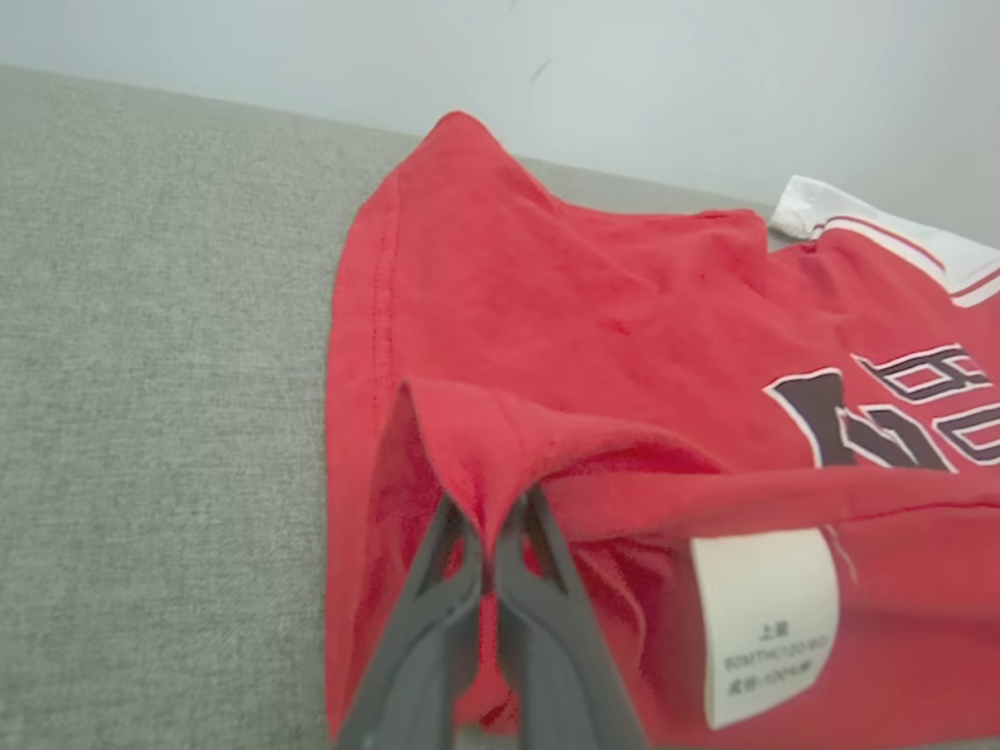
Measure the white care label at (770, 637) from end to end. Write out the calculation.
True size ≈ 3.2 cm
Edges: (761, 535), (777, 705)
Size in the image = √((777 − 761)² + (705 − 535)²) = 171 px
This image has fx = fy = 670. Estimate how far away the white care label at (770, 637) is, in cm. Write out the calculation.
Depth = focal length × true size ÷ size in the image = 670 × 3.2 ÷ 171 = 12.5 cm
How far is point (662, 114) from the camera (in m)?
0.530
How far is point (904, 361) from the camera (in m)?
0.294
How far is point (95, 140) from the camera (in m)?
0.230
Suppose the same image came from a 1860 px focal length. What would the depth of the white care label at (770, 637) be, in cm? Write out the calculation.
Depth = focal length × true size ÷ size in the image = 1860 × 3.2 ÷ 171 = 34.8 cm
